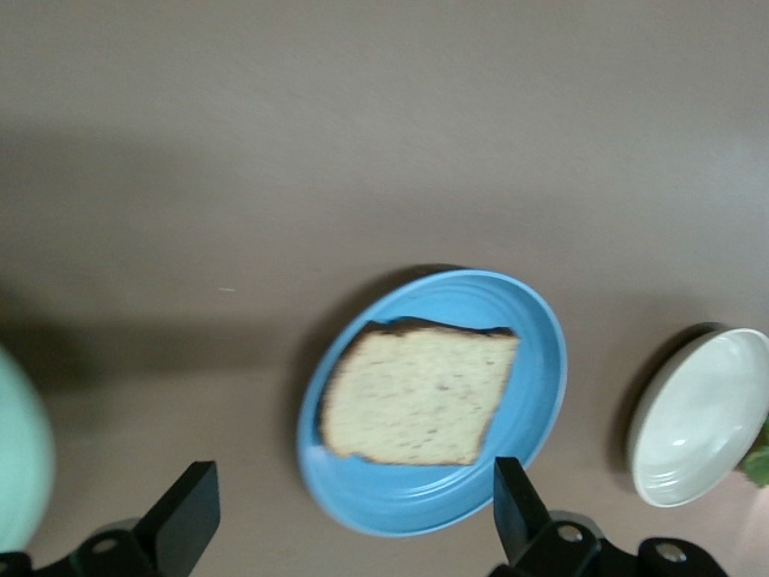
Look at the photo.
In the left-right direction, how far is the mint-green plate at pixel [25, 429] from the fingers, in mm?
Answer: About 161 mm to the left, I think.
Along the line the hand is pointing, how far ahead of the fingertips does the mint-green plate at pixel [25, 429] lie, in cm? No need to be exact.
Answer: Looks like 5 cm.
